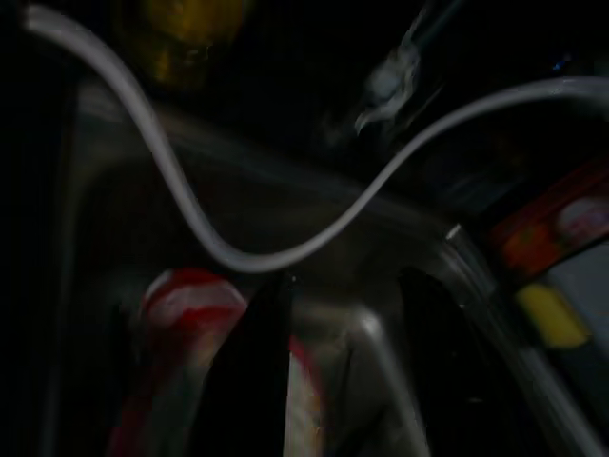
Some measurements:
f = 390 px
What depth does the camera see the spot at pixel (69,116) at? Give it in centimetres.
~24.9 cm

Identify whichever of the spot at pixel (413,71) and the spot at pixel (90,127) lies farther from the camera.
The spot at pixel (413,71)

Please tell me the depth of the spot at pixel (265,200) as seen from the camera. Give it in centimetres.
~36.6 cm

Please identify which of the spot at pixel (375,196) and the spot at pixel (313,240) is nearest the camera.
The spot at pixel (313,240)

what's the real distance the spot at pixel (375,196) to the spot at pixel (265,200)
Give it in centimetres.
~12.3 cm

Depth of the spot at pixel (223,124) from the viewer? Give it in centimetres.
~32.9 cm

